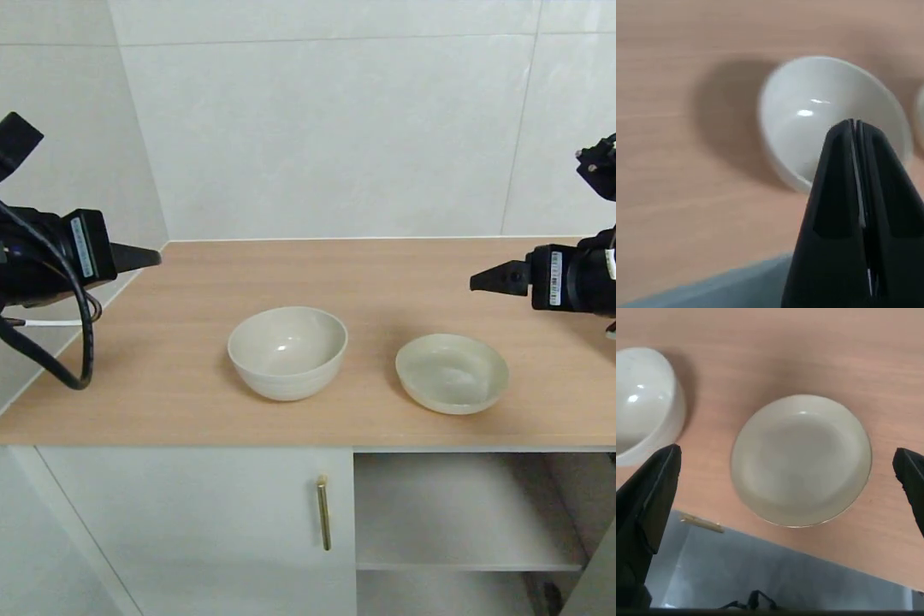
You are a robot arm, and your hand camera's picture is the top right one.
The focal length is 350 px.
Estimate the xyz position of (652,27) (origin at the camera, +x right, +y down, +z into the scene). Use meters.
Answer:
(-0.118, -0.130, 0.379)

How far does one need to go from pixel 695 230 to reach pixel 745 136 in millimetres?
104

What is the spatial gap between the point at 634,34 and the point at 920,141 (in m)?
0.333

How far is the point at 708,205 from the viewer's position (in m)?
0.330

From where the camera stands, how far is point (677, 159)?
0.337 metres

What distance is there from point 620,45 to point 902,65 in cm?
34.4

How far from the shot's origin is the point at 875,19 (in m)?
0.486

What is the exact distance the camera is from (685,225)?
12.56 inches

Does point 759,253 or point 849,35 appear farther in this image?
point 849,35

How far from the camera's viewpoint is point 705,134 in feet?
1.157

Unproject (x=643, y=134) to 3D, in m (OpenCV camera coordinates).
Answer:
(-0.112, -0.018, 0.337)

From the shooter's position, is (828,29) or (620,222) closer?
(620,222)

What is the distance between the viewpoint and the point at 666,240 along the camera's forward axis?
311 millimetres

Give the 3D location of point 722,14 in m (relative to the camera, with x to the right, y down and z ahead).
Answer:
(-0.053, -0.161, 0.412)

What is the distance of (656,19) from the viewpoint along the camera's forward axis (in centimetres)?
38.5

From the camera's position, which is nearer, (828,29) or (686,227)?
(686,227)

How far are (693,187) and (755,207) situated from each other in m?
0.059

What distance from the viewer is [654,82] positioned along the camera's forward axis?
35.8 centimetres

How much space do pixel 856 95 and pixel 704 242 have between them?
21.2cm

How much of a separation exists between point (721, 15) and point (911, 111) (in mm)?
262

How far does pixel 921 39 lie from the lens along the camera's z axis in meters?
0.496
